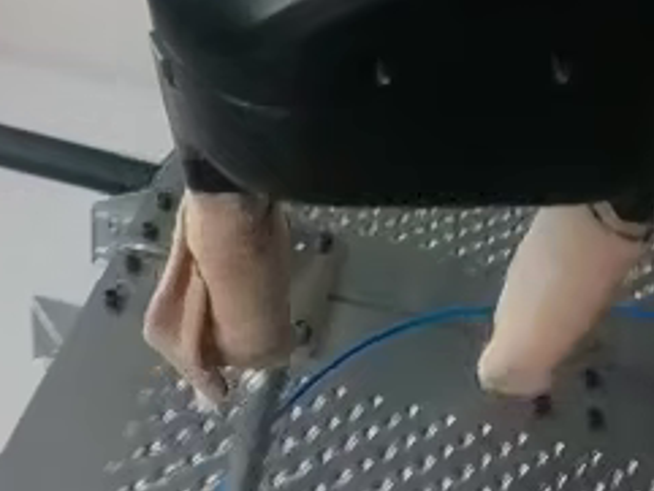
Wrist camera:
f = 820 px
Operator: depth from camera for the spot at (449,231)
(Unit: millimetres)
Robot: 551 millimetres
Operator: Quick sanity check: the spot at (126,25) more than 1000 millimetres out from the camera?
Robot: yes
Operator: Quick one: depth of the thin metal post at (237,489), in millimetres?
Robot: 256 millimetres
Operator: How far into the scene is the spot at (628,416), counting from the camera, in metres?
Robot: 0.455 metres
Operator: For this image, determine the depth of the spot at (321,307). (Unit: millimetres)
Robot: 474 millimetres
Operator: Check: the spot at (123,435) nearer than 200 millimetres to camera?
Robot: no
